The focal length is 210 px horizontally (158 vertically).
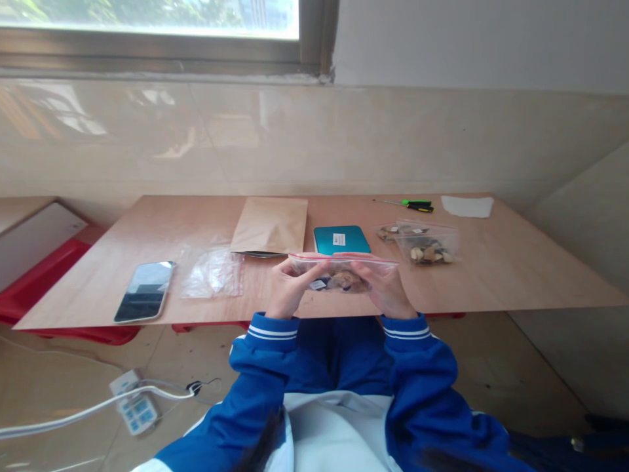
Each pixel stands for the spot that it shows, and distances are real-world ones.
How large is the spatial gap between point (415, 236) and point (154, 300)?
0.615 meters

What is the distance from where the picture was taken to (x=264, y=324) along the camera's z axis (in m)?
0.272

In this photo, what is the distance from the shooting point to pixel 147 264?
1.558 feet

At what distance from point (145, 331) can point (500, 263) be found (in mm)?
1343

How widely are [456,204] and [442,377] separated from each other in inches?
26.98

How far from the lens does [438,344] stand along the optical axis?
265 mm

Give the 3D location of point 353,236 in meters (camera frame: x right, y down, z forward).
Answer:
(0.101, 0.002, 0.544)

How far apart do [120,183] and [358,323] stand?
0.921 metres

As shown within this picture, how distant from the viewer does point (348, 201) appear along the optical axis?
27.76 inches

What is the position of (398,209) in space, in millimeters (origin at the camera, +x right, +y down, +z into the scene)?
(270, -115, 676)

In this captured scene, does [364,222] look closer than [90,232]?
Yes

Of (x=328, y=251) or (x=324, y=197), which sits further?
(x=324, y=197)

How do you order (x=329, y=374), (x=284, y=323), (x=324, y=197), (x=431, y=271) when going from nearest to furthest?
(x=284, y=323) → (x=329, y=374) → (x=431, y=271) → (x=324, y=197)

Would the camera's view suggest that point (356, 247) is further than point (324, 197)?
No

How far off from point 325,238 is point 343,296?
18.7cm

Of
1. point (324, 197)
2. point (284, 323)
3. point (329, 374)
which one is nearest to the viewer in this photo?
point (284, 323)

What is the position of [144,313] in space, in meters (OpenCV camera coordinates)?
(-0.321, 0.195, 0.390)

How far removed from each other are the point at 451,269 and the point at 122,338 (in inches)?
49.78

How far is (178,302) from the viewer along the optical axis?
1.348 feet

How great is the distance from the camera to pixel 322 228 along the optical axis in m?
0.563

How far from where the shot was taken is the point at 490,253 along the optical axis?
549 millimetres

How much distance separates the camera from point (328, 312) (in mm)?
416

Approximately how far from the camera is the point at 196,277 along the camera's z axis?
0.446 metres
